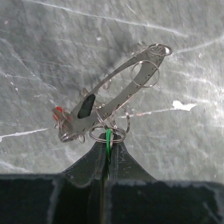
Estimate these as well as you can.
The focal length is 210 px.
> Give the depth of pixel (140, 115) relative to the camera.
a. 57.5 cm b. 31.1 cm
b. 31.1 cm
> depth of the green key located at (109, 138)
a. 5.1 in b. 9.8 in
a. 5.1 in
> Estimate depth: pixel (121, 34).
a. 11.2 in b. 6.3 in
a. 11.2 in
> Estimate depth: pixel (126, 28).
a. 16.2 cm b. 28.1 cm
b. 28.1 cm
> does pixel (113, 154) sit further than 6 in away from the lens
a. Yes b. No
b. No
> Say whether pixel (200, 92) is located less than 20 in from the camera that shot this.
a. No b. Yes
b. Yes
